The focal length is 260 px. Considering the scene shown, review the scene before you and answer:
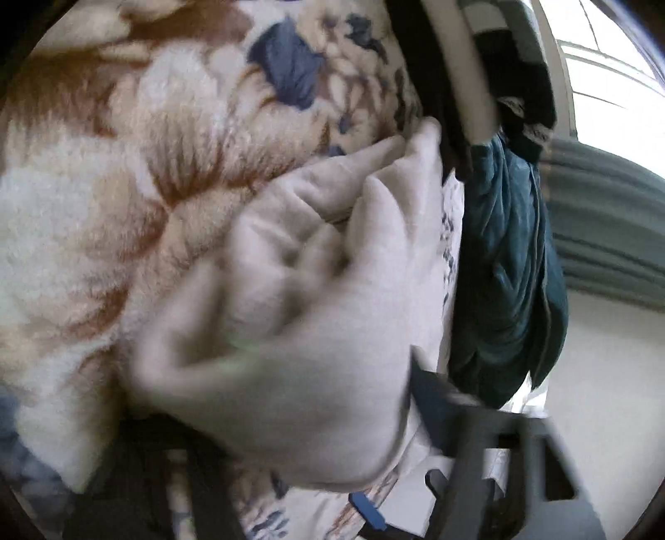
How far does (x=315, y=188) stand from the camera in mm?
104

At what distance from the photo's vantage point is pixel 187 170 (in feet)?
0.220

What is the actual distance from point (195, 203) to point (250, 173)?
26 mm

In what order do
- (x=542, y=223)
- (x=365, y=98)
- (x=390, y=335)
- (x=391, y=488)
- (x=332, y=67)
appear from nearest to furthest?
(x=390, y=335), (x=332, y=67), (x=365, y=98), (x=542, y=223), (x=391, y=488)

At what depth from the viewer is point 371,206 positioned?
0.325ft

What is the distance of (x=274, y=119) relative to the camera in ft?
0.293

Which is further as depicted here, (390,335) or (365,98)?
(365,98)

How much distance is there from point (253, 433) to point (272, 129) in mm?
112

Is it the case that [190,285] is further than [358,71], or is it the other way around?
[358,71]

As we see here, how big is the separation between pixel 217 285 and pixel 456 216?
1.331 feet

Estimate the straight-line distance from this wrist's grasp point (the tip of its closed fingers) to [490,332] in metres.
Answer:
0.449

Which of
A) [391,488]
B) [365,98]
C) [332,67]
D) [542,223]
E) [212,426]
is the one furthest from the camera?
[391,488]

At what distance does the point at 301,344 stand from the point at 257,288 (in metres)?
0.022

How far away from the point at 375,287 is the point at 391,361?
2.7cm

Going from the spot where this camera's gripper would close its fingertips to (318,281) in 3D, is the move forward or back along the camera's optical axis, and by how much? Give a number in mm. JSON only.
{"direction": "back", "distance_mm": 49}

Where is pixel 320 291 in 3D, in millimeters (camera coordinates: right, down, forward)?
(-4, 3, 79)

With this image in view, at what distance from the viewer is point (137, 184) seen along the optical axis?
0.177 ft

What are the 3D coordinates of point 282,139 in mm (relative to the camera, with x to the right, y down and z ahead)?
(-22, -60, 95)

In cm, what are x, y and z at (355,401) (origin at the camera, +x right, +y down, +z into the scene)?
(0.7, 3.8, 7.3)

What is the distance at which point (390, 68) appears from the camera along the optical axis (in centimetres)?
15.3

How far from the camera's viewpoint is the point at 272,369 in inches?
2.54

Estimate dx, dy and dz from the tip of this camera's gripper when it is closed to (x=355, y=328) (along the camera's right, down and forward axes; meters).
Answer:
(0.007, -0.020, -0.056)

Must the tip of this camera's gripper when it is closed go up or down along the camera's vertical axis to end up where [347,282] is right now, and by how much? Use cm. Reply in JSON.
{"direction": "up", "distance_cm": 3.4}

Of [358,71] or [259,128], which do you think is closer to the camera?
[259,128]

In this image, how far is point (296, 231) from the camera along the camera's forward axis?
0.096m

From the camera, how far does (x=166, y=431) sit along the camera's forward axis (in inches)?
2.43
